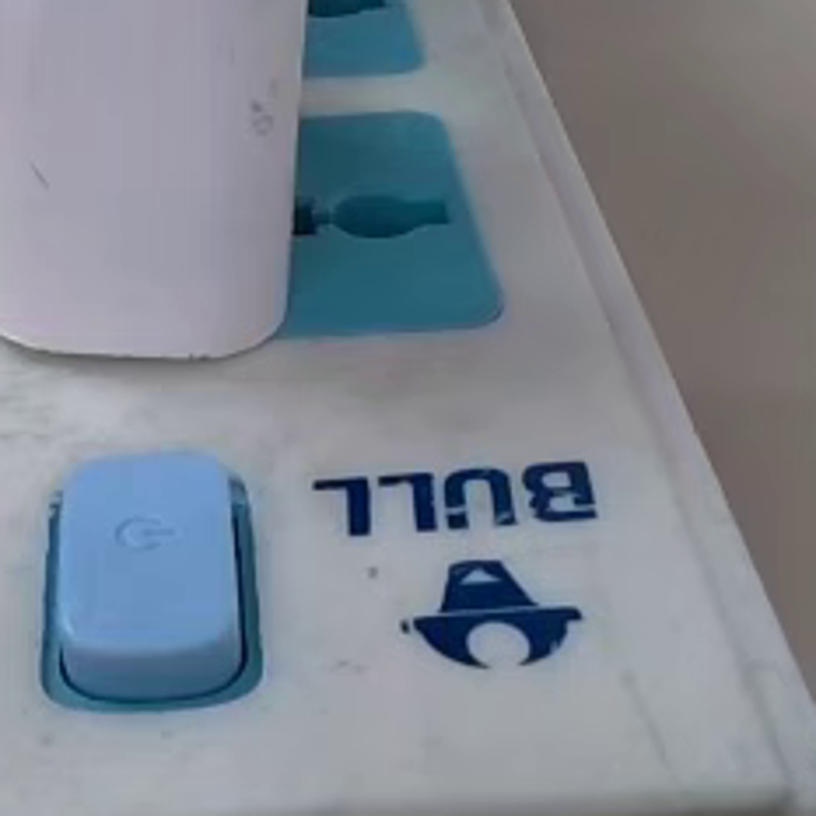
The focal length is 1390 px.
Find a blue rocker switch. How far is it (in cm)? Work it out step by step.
Pixel: (152, 628)
Edge pixels: (54, 577), (239, 577)
Size in the image = 239 − 54 = 185 px
Actual size ≈ 1.1 cm
Distance from the camera = focal length × actual size ÷ size in the image = 1390 × 1.1 ÷ 185 = 8.3 cm
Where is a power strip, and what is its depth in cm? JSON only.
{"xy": [464, 740], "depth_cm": 7.4}
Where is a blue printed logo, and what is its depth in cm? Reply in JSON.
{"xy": [485, 593], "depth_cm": 8.2}
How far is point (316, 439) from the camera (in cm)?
9.1
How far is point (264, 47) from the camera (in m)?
0.087
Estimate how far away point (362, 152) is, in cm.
11.4
